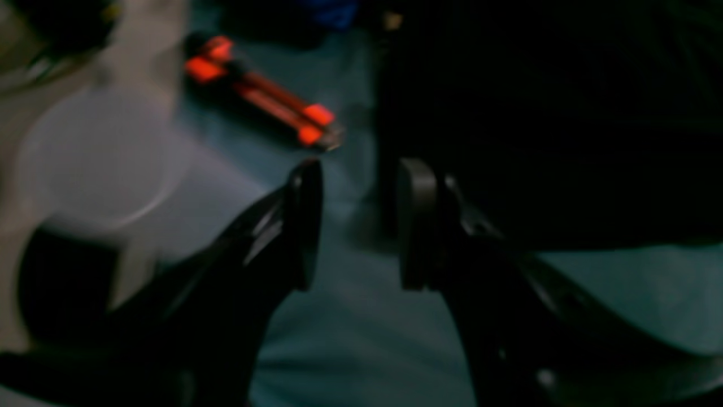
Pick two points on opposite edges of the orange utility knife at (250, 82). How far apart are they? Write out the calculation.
Real size: about 16.2 cm
Edge pixels: (185, 44), (341, 136)
Size in pixels = sqrt((341 - 185)^2 + (136 - 44)^2) = 181 px
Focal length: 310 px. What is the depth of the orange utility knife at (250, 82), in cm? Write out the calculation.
Depth = focal length * real size / size in pixels = 310 * 16.2 / 181 = 27.7 cm
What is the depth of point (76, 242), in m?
0.238
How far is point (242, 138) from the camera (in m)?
0.269
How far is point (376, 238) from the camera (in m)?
0.252
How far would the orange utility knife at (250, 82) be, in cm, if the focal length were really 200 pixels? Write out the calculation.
Depth = focal length * real size / size in pixels = 200 * 16.2 / 181 = 17.9 cm
